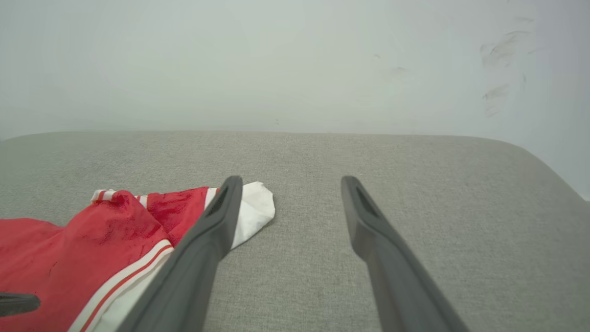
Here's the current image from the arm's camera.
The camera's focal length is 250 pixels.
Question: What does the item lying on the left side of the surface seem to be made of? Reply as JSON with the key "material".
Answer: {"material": "fabric"}

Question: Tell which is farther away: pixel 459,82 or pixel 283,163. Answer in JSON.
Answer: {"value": "pixel 459,82"}

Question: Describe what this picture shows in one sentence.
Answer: Two dark gripper fingers reach over a grey surface where a red and white garment lies on the left, with a pale, slightly smudged wall behind.

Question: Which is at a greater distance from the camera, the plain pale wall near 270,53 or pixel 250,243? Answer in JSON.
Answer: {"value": "plain pale wall near 270,53"}

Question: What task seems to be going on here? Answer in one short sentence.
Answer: The gripper seems to be handling or getting ready to handle a piece of clothing, perhaps to fold it.

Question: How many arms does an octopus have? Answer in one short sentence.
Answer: An octopus has eight arms.

